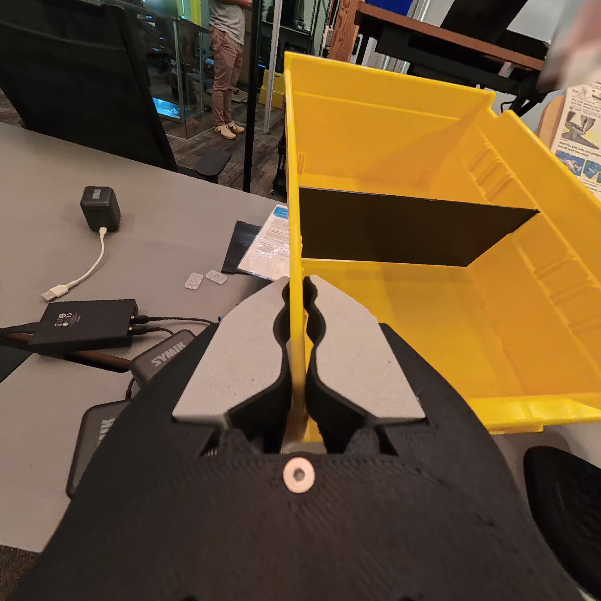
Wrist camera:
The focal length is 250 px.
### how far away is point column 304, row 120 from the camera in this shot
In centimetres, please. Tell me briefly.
The camera is separated from point column 304, row 120 by 25.4 centimetres.

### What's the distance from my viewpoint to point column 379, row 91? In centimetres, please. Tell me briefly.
Point column 379, row 91 is at a depth of 24.0 centimetres.

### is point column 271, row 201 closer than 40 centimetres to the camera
nope

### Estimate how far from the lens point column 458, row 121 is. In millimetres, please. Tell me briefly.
From the lens, point column 458, row 121 is about 263 millimetres away.

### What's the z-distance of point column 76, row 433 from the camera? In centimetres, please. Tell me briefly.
In this image, the depth of point column 76, row 433 is roughly 27.4 centimetres.

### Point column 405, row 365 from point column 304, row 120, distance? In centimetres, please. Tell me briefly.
Measured in 3D, the distance from point column 405, row 365 to point column 304, row 120 is 26.9 centimetres.

